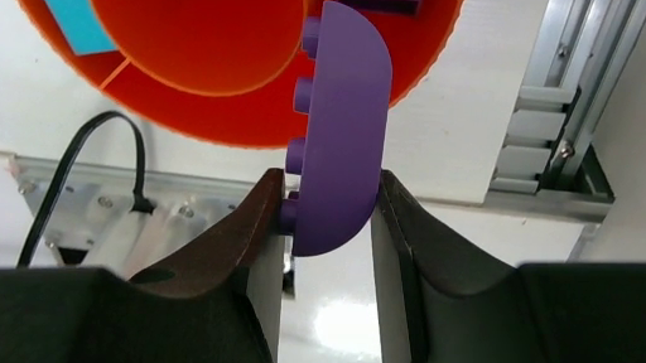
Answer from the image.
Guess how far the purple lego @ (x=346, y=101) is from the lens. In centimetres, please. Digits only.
12.1

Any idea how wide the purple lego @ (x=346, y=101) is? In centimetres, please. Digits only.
1.9

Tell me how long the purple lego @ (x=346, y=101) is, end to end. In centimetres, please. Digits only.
6.1

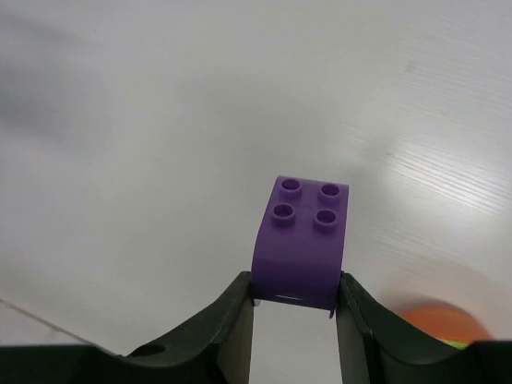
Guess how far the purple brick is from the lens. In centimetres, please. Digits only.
13.8

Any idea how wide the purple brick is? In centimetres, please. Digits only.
3.3

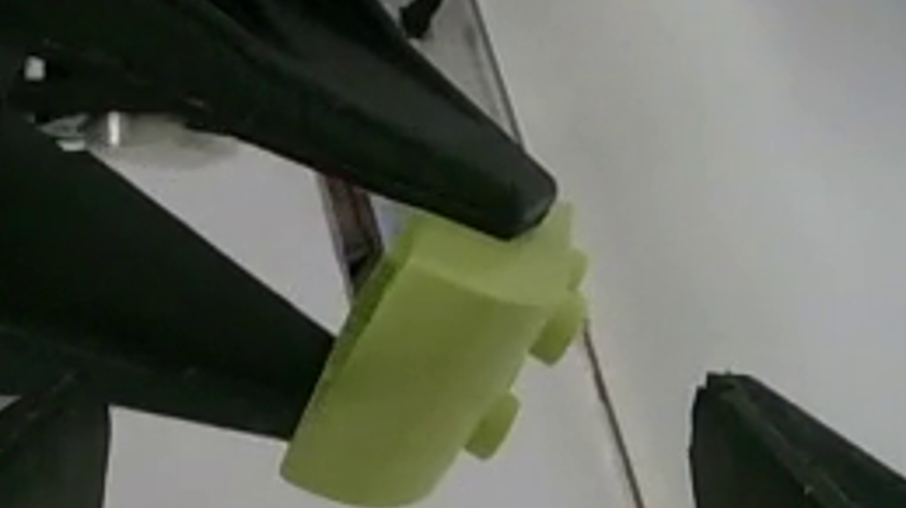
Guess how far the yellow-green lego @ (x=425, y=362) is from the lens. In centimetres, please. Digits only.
15.7

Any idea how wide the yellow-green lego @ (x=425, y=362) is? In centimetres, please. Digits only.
3.8

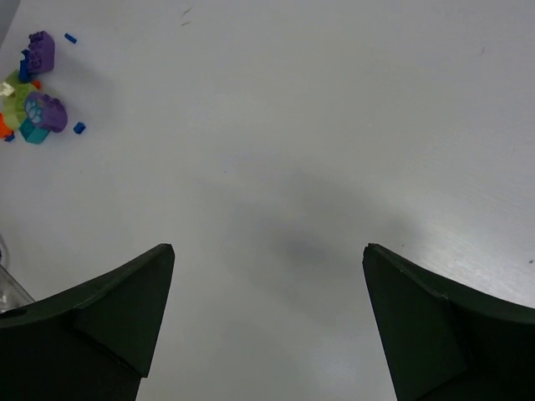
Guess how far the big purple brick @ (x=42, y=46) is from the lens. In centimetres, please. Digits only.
51.2

